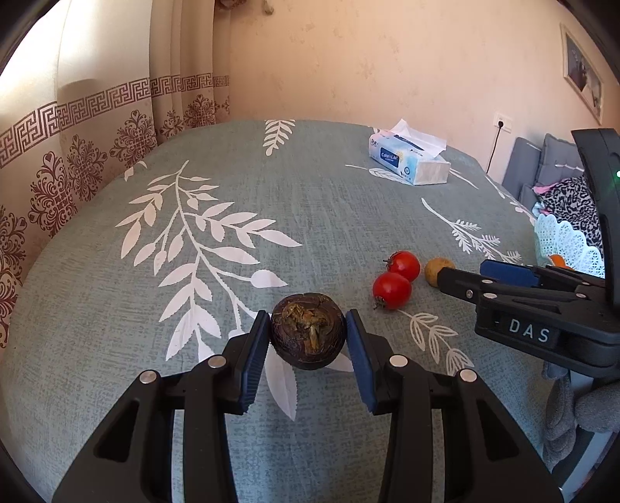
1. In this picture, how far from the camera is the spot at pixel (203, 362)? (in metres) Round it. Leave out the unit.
0.07
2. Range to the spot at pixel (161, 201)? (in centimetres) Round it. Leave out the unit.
25
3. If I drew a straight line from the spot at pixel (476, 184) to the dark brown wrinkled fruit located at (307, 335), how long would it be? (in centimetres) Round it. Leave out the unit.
47
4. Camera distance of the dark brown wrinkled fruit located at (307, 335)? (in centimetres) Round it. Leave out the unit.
11
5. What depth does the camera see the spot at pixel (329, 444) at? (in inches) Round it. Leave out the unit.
4
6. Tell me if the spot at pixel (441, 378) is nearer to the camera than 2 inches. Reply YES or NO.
NO
